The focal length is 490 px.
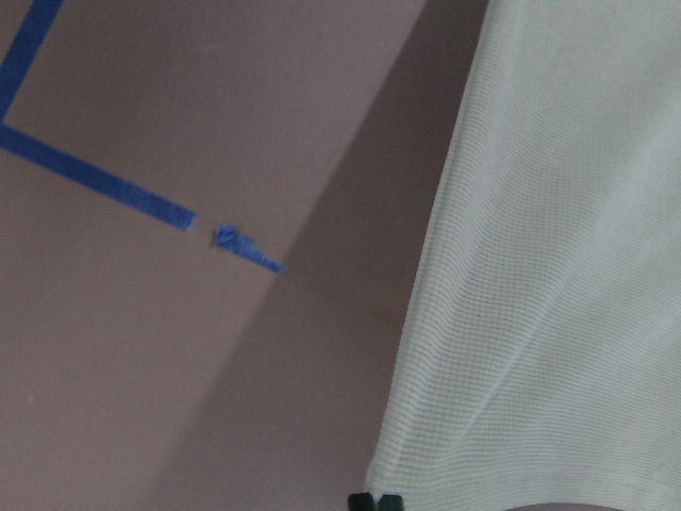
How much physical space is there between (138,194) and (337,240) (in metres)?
0.094

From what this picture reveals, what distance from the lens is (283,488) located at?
0.252 m

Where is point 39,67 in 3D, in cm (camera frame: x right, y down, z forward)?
(-12.9, -8.2, 21.1)

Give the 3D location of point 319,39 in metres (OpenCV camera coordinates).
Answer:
(-0.010, -0.104, 0.235)

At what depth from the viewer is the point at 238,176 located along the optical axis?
9.15 inches

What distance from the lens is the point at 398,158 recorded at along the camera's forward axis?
0.248 metres

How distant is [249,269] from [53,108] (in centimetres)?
11.0

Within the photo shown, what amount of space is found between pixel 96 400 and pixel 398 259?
0.520 ft

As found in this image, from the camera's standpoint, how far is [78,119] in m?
0.216

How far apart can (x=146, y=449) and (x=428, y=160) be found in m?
0.197

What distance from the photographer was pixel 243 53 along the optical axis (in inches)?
8.98

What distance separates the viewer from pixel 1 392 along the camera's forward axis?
0.721 ft

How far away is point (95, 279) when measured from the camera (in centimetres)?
22.3

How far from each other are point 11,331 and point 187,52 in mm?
147

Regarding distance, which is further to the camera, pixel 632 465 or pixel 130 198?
pixel 632 465

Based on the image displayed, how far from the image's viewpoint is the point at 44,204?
216mm

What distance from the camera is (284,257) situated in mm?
240

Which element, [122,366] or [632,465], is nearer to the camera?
[122,366]

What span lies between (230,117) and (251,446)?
0.160 meters

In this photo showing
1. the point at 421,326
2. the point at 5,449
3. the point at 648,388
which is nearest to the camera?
the point at 421,326

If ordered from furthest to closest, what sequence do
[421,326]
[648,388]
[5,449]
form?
[648,388]
[5,449]
[421,326]

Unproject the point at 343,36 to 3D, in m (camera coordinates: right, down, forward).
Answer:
(0.001, -0.106, 0.237)
